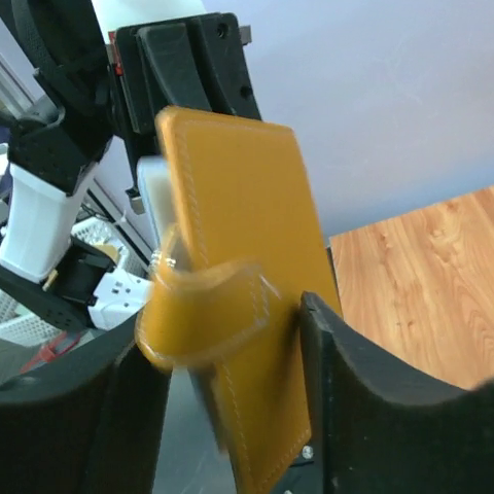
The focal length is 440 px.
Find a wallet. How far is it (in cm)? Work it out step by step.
Location: (241, 257)
Opposite edges: (225, 448), (257, 120)
Span in the image = √((257 - 225)² + (448 - 120)²) = 330 px
Real span ≈ 10.4 cm
Depth = focal length × real span / span in the image = 440 × 10.4 / 330 = 13.9 cm
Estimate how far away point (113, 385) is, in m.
0.083
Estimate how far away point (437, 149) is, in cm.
69.8
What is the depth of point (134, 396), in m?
0.096
